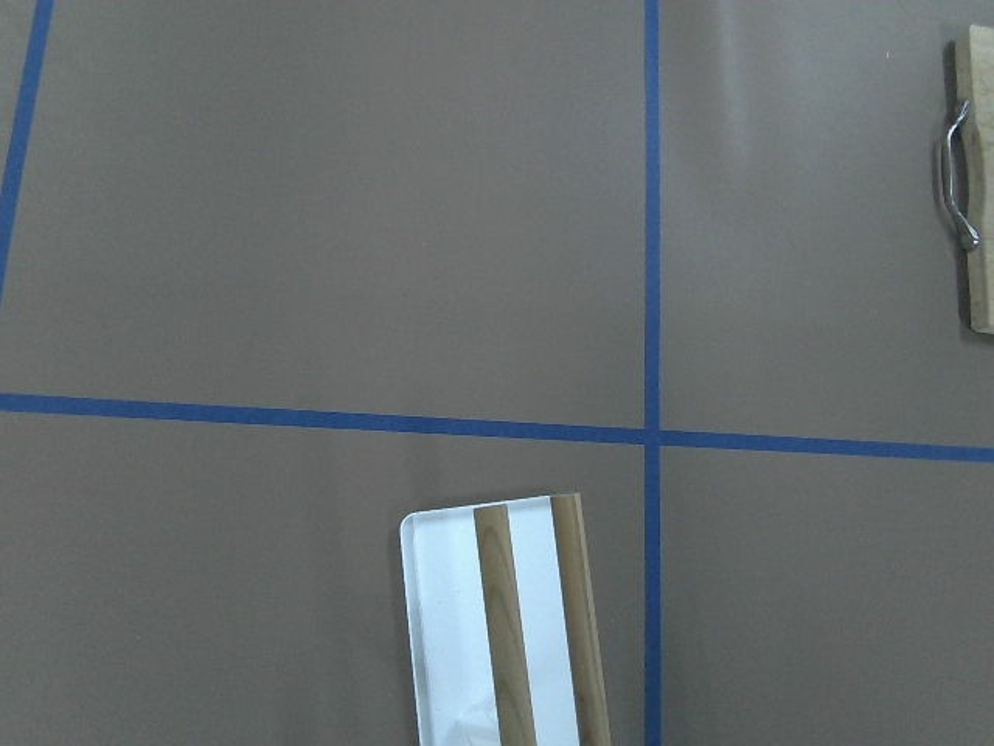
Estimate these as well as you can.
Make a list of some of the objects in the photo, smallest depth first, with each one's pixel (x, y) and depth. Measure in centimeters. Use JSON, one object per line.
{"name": "white tray with wood strips", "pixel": [491, 642], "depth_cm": 30.0}
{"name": "wooden board with handle", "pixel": [974, 56], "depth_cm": 54.0}

